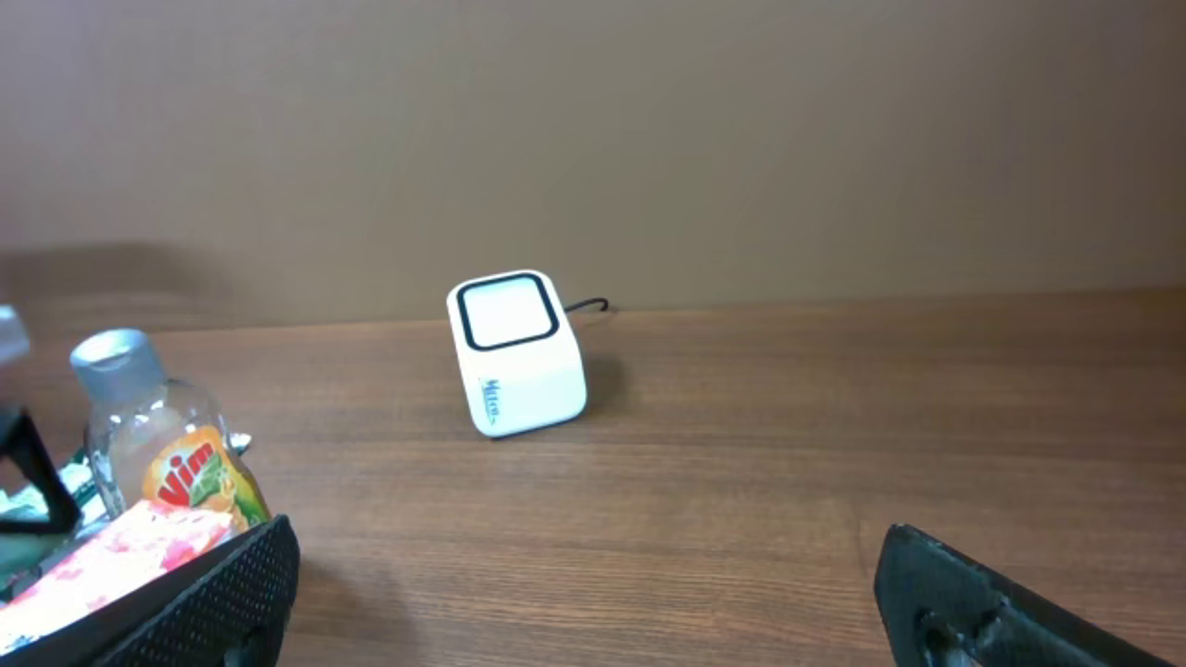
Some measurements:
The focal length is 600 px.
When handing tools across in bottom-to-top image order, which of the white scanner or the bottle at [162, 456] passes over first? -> the bottle
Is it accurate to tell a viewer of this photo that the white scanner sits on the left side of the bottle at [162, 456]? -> no
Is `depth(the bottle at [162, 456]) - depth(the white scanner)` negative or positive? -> negative
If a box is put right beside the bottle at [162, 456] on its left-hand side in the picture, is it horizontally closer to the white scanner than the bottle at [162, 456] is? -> no
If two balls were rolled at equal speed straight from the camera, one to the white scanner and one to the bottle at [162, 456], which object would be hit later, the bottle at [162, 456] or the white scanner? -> the white scanner
